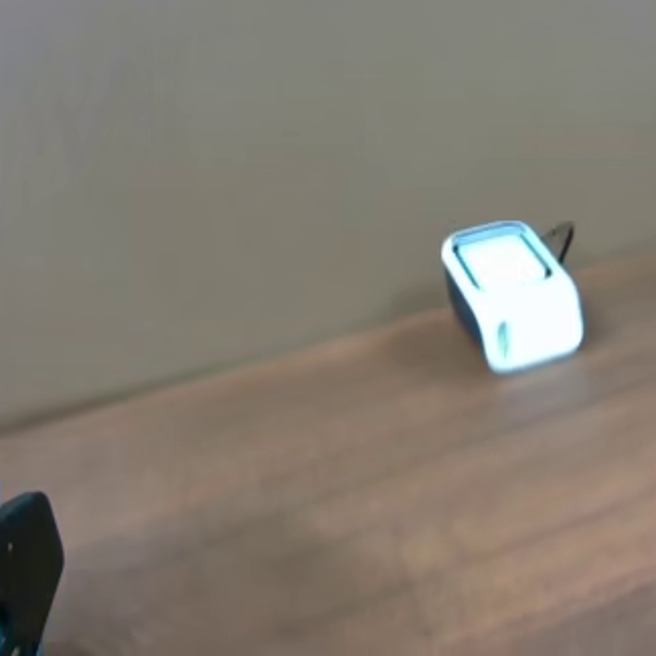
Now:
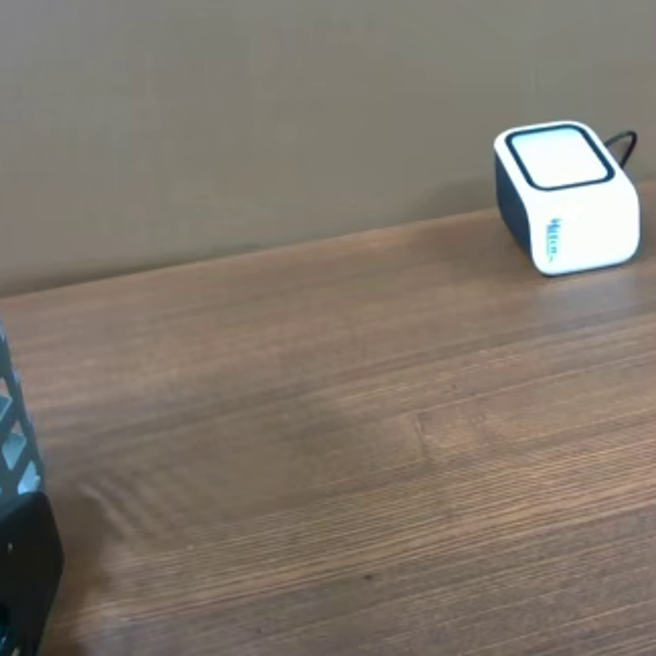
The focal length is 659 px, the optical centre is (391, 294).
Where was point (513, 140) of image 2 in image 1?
[458, 246]
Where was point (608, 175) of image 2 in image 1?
[547, 273]
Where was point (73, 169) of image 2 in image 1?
[47, 313]
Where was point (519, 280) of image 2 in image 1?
[477, 381]
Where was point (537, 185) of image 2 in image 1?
[483, 289]
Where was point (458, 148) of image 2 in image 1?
[409, 251]
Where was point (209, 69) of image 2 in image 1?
[171, 210]
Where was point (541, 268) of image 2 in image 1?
[496, 367]
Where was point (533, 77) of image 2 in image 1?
[471, 186]
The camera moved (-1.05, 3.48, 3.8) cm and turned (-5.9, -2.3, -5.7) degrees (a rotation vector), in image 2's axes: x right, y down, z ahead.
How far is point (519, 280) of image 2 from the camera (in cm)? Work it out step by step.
Match in image 1: (477, 381)
Lens distortion: small
Corrected for the turn = (477, 381) rotated by (5.9, 2.3, 5.7) degrees = (497, 322)
Parallax in y = 322 - 280 = 42 px
Pixels from centre = 322 - 294 = 28 px
Depth = (focal length * move down - pixels from centre * move ahead) / parallax = (659 * 3.48 - 28 * 3.8) / 42 = (2293.32 - 106.4) / 42 = 2186.92 / 42 = 52.1 cm
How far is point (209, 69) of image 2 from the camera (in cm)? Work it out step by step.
Match in image 1: (171, 210)
Lens distortion: small
Corrected for the turn = (171, 210) rotated by (5.9, 2.3, 5.7) degrees = (209, 121)
Parallax in y = 121 - 69 = 52 px
Pixels from centre = 121 - 294 = -173 px
Depth = (focal length * move down - pixels from centre * move ahead) / parallax = (659 * 3.48 - (-173) * 3.8) / 52 = (2293.32 - (-657.4)) / 52 = 2950.72 / 52 = 56.7 cm
